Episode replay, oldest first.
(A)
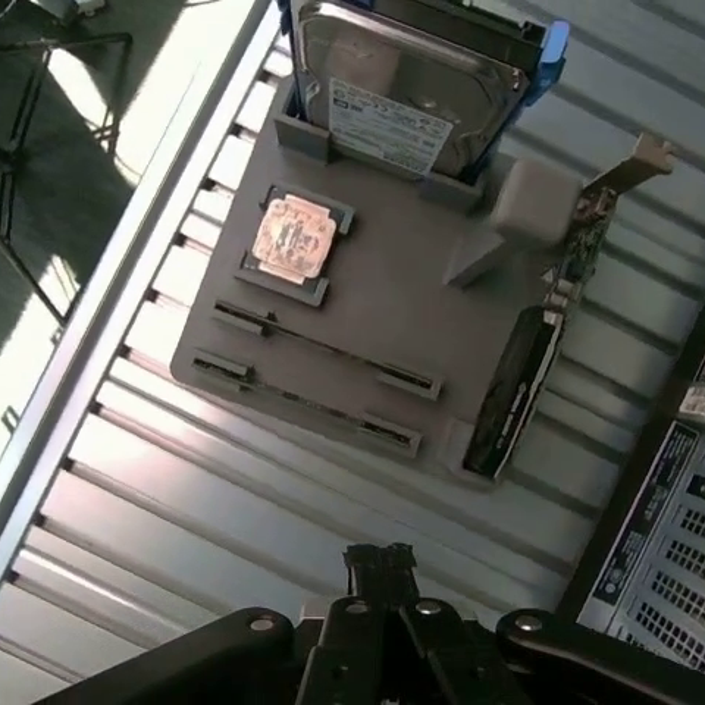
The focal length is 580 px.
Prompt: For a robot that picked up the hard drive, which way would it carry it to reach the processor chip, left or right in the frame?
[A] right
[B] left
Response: B

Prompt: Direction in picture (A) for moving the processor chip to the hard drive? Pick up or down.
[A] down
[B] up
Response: B

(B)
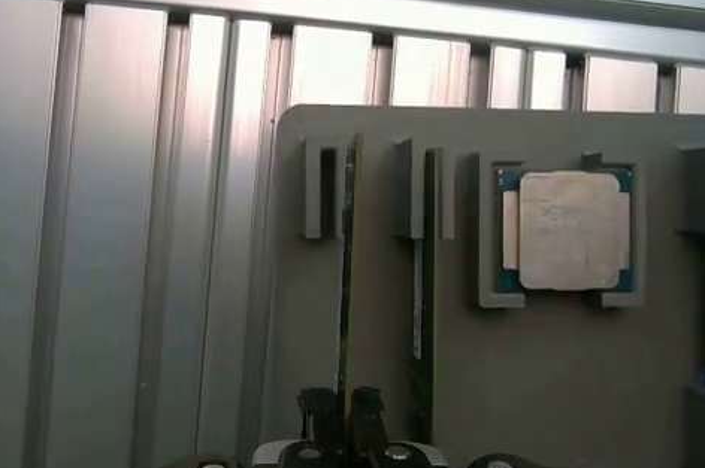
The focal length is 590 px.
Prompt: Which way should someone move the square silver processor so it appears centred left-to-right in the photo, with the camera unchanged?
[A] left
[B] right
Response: A

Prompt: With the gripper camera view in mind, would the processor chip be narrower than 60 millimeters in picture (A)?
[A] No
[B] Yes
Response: B

